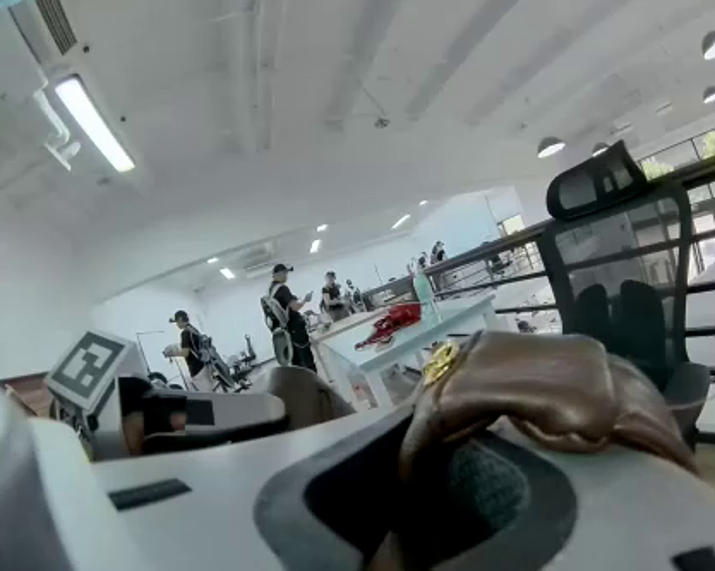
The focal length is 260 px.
> In this picture, how far from the camera is the bag located at (547, 395) (cm)? Round it. Just the number.
6
> From where this photo was taken, how far away is the chair located at (624, 278) (cm)? Round it. Just the number.
48
> Checking: how far is pixel (499, 228) from my camera right now (cm)? Round it. Just the number.
499
> Which sits in front relative to the camera, pixel (285, 324) or pixel (434, 174)?
pixel (285, 324)
> For this image, is pixel (393, 69) less than 400 centimetres away from the camera?
yes
> Looking at this photo, is pixel (222, 407) or pixel (261, 189) farther from where the picture was taken?
pixel (261, 189)
